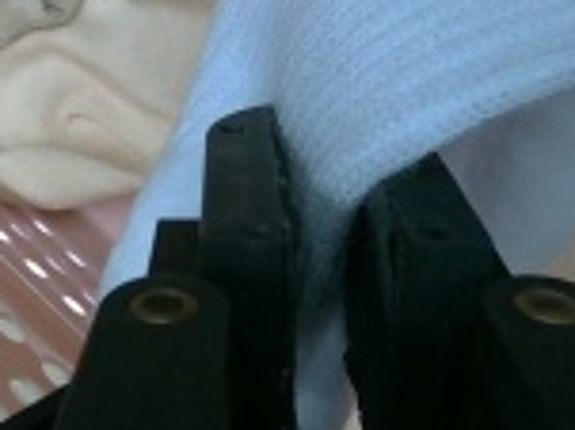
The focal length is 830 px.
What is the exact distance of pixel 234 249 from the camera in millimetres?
76

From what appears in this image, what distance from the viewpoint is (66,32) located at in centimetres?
19.7

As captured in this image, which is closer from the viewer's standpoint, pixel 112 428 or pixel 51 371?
pixel 112 428

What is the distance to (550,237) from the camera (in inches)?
5.67

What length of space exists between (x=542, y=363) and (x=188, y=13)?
0.15 meters

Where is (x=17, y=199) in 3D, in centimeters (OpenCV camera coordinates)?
(-6.6, -0.4, 19.8)

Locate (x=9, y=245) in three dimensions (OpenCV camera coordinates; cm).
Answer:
(-7.0, 0.7, 20.7)

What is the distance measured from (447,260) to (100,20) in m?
0.15

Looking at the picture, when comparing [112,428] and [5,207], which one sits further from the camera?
[5,207]

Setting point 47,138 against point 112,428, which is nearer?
point 112,428

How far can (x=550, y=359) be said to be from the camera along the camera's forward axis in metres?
0.07

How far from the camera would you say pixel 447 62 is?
8.4 centimetres

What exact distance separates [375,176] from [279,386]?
0.02 m

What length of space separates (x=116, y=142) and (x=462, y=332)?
0.14 m

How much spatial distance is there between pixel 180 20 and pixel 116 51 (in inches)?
0.69

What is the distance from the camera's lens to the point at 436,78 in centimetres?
8.4

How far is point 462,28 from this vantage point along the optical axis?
0.09 m

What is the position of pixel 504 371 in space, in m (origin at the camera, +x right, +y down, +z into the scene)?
(0.017, 0.012, 0.067)

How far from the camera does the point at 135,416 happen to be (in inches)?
2.33

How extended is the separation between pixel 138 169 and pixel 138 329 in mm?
131

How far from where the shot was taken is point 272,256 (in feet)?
0.25
